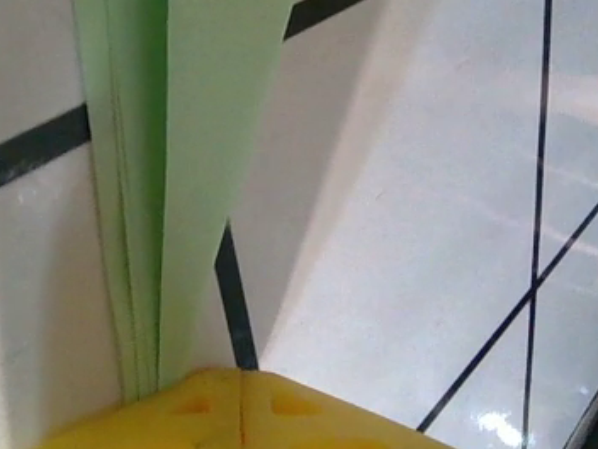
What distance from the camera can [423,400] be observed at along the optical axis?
15.4 cm

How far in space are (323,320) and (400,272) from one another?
22 millimetres

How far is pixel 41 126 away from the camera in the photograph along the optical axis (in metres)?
0.06

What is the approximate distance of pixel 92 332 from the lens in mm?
76

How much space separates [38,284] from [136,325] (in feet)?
0.05

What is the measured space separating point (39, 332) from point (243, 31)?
1.61 inches

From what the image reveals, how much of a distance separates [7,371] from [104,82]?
0.03m

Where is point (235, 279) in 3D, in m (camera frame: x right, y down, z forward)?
(-0.009, 0.007, 0.092)

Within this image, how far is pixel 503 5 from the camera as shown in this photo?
131 mm

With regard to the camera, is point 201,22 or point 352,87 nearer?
point 201,22

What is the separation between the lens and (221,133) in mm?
80

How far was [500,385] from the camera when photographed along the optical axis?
0.19 meters

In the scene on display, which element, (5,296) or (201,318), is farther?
(201,318)

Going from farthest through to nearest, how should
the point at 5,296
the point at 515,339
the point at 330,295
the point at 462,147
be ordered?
the point at 515,339 → the point at 462,147 → the point at 330,295 → the point at 5,296

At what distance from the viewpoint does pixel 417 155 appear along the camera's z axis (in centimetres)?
12.1

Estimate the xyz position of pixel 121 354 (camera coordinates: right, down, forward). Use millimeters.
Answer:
(-21, 15, 80)

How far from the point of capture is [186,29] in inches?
2.80

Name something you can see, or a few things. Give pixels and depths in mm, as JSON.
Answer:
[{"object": "green paper", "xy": [194, 89], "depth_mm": 75}]
